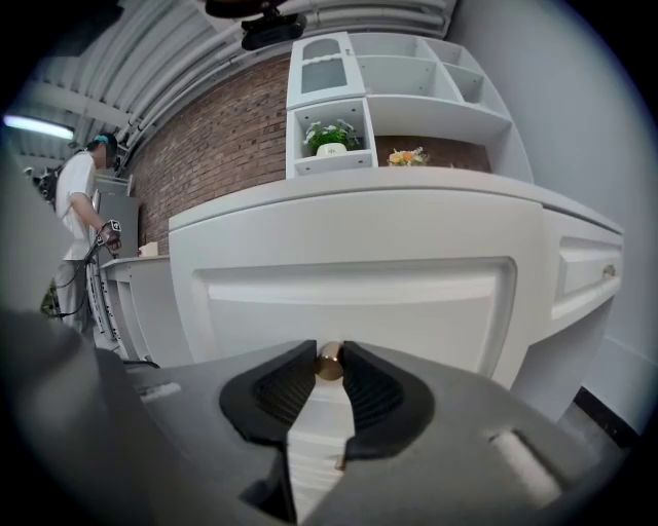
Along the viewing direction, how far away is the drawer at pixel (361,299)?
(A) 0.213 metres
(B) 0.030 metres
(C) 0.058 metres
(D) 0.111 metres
D
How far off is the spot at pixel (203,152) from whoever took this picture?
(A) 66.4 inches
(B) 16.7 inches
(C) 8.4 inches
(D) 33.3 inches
D
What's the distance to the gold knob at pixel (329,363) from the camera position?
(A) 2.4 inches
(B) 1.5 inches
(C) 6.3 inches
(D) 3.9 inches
D
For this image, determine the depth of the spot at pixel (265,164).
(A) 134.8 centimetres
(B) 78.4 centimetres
B
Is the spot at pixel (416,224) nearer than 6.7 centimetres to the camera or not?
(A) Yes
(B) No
B
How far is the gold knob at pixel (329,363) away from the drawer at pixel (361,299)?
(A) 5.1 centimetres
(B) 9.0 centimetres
A
